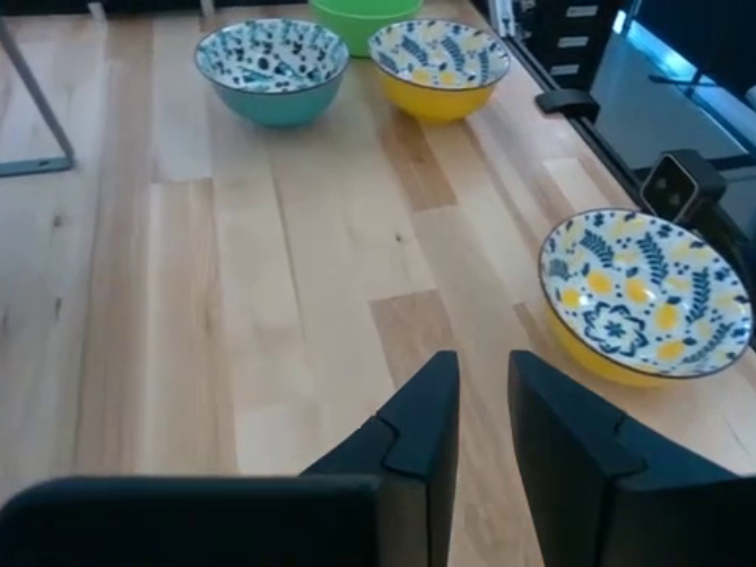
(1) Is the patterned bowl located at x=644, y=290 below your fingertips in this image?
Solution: No.
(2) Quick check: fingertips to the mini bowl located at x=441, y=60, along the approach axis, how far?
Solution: Around 42.8 cm to go.
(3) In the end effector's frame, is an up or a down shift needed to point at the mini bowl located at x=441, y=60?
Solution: Go up.
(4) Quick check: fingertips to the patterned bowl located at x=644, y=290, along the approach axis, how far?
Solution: Around 21.7 cm to go.
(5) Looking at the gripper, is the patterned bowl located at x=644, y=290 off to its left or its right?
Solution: I'd say right.
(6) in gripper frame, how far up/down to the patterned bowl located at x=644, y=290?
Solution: Move 5.9 cm down.
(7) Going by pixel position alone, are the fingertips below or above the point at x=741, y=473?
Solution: In the camera image, the fingertips are above the point at x=741, y=473.
